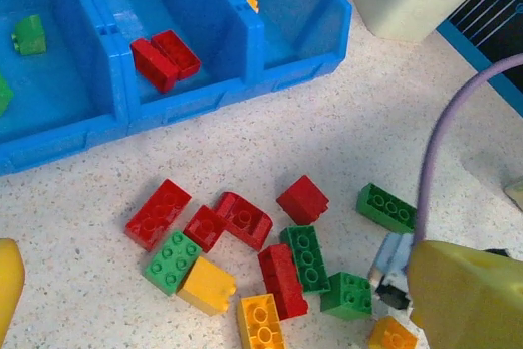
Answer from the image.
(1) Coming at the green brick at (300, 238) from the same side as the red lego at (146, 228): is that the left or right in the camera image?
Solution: left
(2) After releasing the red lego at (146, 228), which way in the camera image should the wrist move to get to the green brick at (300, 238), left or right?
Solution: right
